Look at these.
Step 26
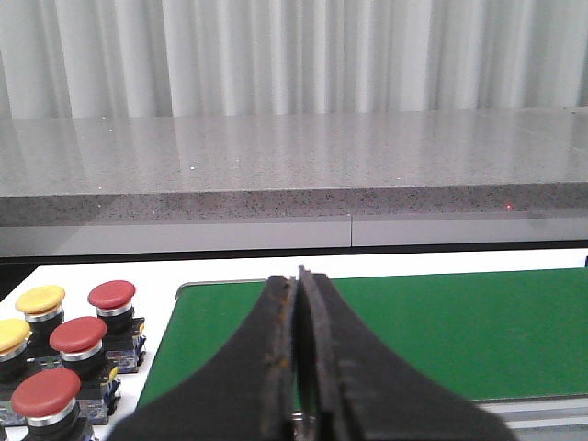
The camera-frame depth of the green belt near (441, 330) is 0.330 m.
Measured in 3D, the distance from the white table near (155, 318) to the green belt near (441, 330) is 0.295 m.
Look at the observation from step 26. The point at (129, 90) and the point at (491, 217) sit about 0.889 m from each other.
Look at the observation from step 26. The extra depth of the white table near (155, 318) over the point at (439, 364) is 0.181 m.
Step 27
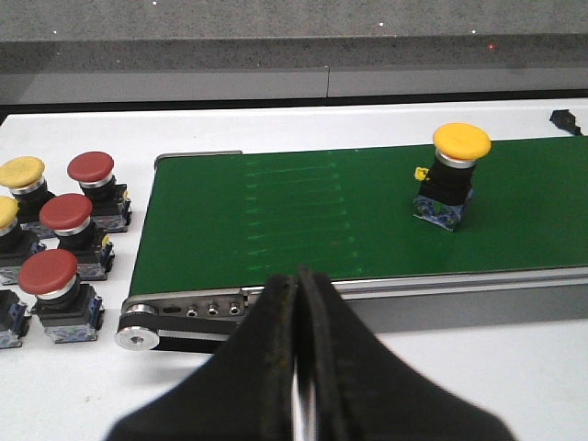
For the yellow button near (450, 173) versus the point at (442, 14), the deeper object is the point at (442, 14).
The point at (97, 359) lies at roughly 0.345 m from the camera.
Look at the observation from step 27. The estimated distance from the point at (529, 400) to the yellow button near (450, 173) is 0.170 m.
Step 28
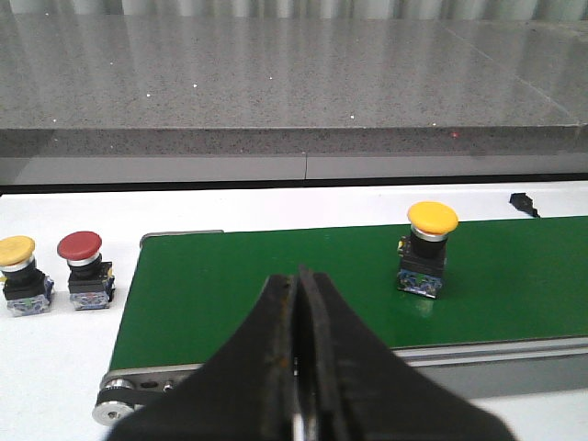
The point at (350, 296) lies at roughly 0.381 m from the camera.
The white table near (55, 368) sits 0.396 m from the camera.
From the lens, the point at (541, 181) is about 0.681 m away.
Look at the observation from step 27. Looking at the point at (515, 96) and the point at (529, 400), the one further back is the point at (515, 96).
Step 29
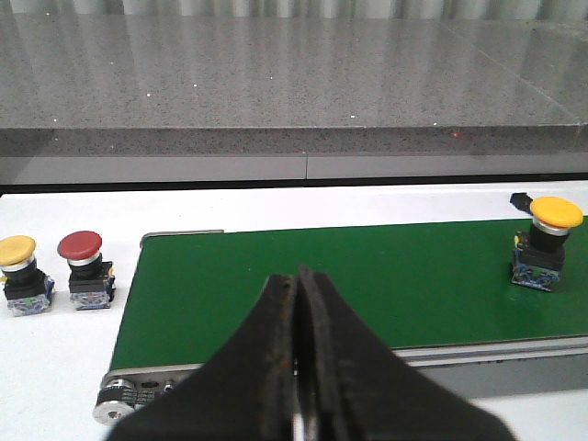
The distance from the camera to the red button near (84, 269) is 0.426 m.
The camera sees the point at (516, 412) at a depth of 0.367 m.
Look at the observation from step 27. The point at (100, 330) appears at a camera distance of 0.363 m.
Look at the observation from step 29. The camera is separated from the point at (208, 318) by 0.359 m.
